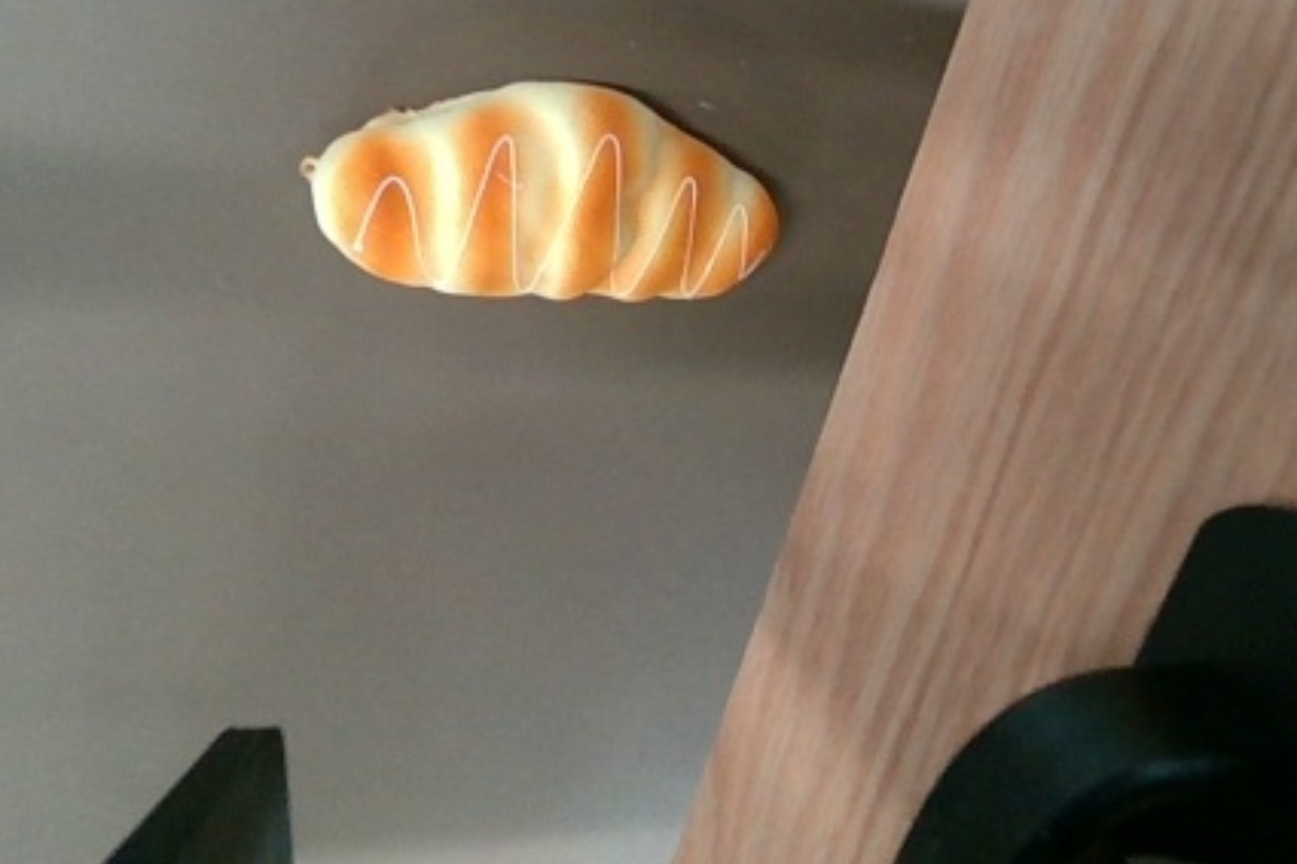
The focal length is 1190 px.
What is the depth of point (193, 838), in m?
0.12
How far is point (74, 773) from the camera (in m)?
0.38
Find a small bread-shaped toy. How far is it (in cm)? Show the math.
Pixel: (559, 190)
Endpoints: (312, 181), (769, 198)
Apparent size = sqrt((769 - 312)^2 + (198 - 181)^2) = 457 px
Real size: about 13.0 cm
Depth = focal length * real size / apparent size = 1190 * 13.0 / 457 = 33.9 cm
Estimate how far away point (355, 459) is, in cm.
36.8
